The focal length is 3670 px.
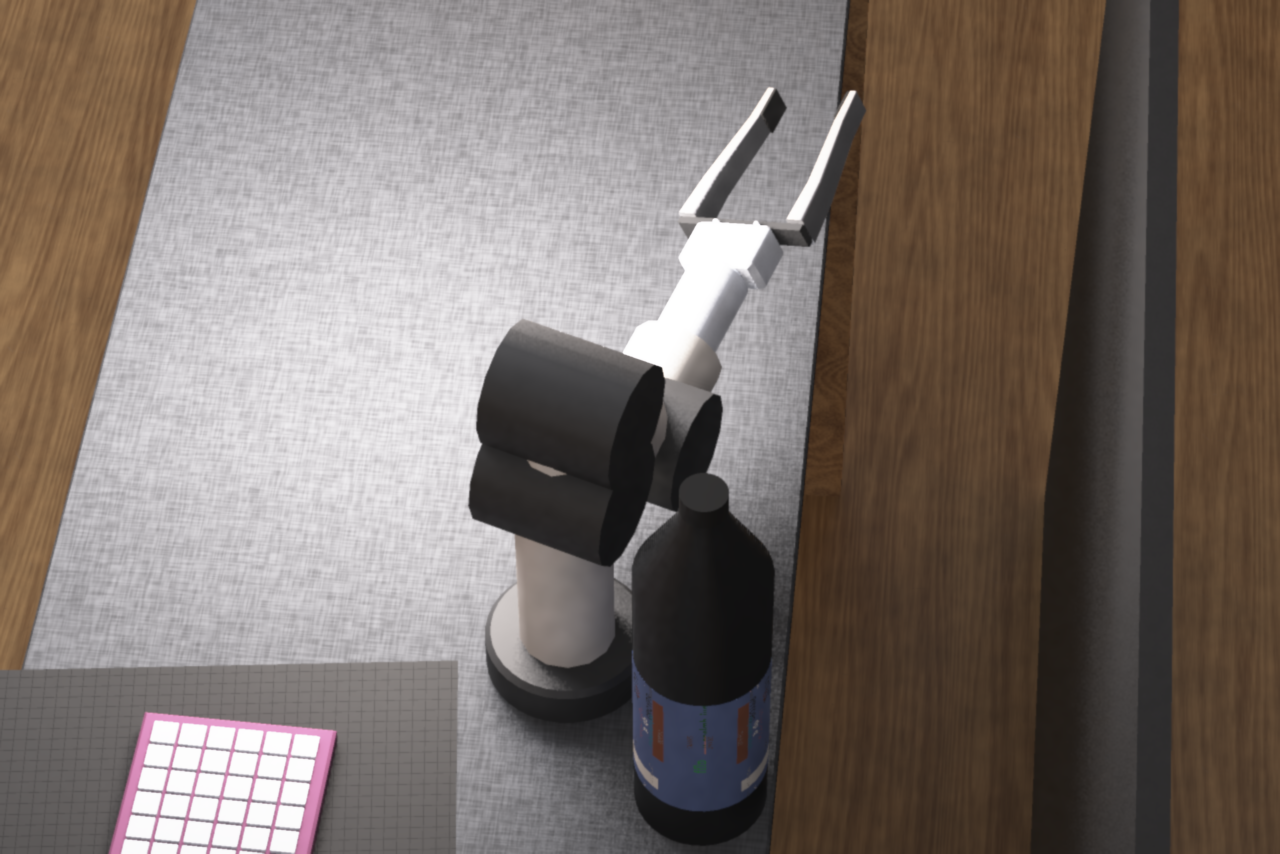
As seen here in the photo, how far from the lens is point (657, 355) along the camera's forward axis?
2.46 m

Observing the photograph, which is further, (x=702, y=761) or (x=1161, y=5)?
(x=1161, y=5)

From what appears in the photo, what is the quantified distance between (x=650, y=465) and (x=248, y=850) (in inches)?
14.23

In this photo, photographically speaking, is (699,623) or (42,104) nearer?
(699,623)

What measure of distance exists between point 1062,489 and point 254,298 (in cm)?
93.8

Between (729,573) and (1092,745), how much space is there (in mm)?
490

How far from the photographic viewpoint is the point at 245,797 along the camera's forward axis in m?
2.40

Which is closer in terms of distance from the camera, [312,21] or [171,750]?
[171,750]

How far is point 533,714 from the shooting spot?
8.051 ft

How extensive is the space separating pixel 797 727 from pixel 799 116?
89.6cm

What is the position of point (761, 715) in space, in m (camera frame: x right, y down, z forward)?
(0.077, 0.182, 2.319)

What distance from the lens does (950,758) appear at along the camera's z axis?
3.52 m

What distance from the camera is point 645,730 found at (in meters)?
2.33

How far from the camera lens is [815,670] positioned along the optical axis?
11.788 feet

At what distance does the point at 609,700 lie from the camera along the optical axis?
2447mm

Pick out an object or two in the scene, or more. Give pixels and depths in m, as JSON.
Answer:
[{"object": "bottle", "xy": [701, 670], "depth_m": 2.247}]

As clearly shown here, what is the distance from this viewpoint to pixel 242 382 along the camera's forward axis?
2655 millimetres

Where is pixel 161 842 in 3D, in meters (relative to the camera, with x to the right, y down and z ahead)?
(-0.311, 0.270, 2.381)
